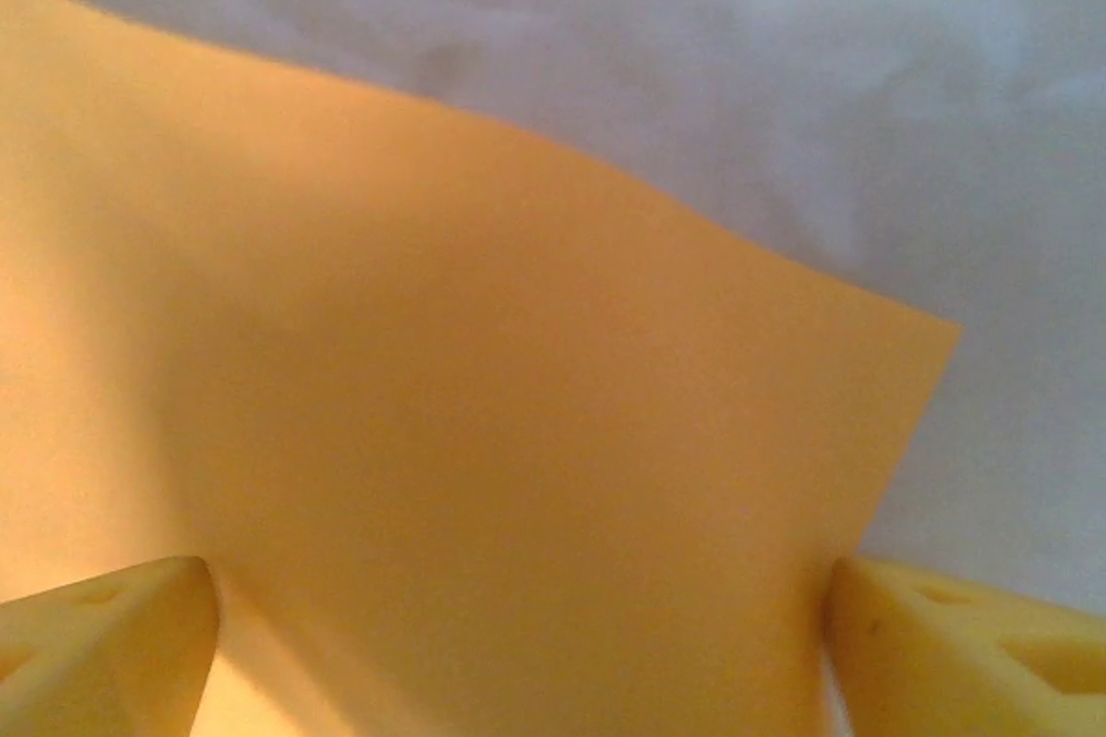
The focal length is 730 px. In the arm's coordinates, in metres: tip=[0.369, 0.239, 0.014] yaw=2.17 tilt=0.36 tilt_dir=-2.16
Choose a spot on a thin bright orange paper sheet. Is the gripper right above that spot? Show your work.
Thin bright orange paper sheet: at (522, 452)
Where the gripper would land: (525, 579)
Offset right in the image ≈ 0.000 m
Offset up in the image ≈ 0.018 m
Image right, in the arm's axes = (cos(yaw), sin(yaw)) = (cos(2.17), sin(2.17)) = (-0.564, 0.826)
Image up, in the arm's axes = (-sin(yaw), cos(yaw)) = (-0.826, -0.564)
Move = offset right × image right + offset up × image up = 0.000 × (-0.564, 0.826) + 0.018 × (-0.826, -0.564) = (-0.015, -0.010) m
New position = tip + move = (0.369, 0.239) + (-0.015, -0.010) = (0.354, 0.229) m
Distance to move = √((-0.015)² + (-0.010)²) = 0.018 m
Lined up (within 0.02 m)? 0.018 < 0.02, so yes
